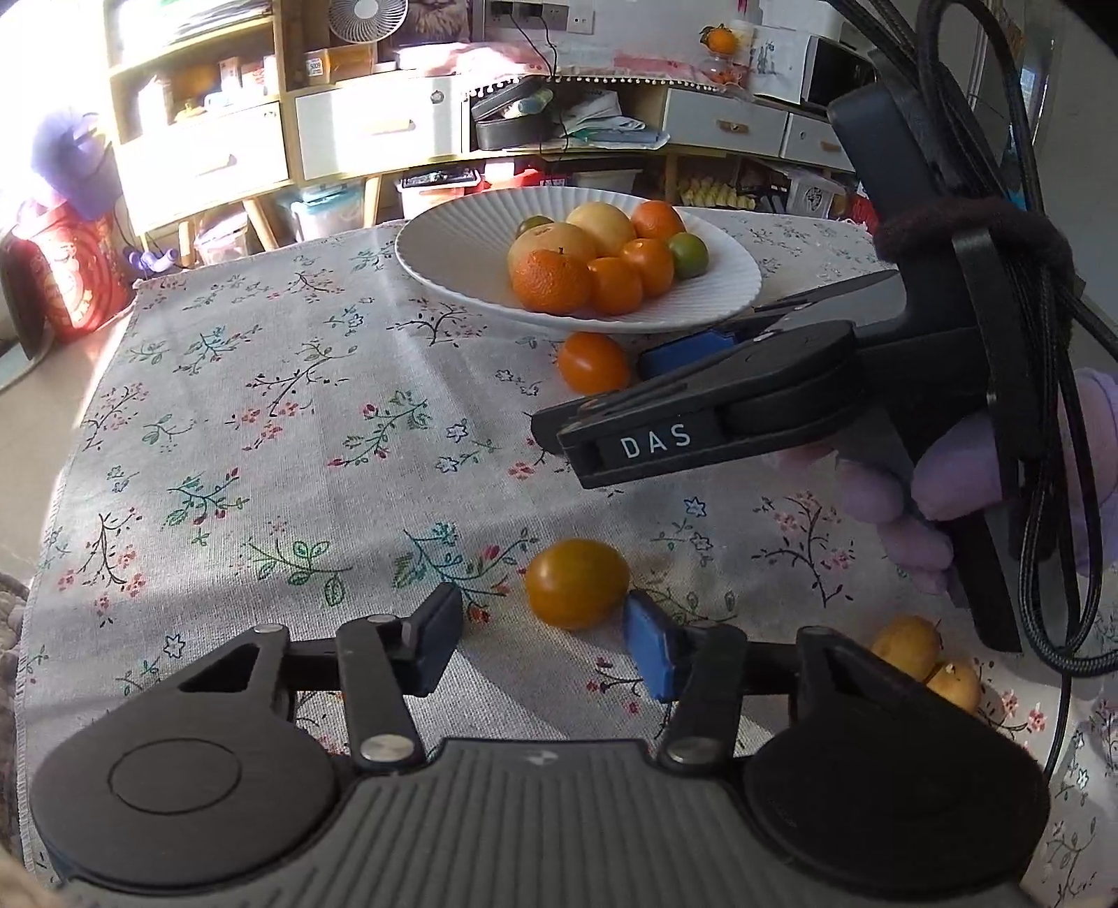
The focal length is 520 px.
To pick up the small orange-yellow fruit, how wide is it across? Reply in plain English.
3.2 cm

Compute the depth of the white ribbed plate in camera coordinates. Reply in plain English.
Depth: 28.9 cm.

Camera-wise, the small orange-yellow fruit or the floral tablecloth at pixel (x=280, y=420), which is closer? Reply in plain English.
The small orange-yellow fruit is the nearer one.

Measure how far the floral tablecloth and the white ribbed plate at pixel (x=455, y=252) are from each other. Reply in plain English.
Roughly 14.7 cm.

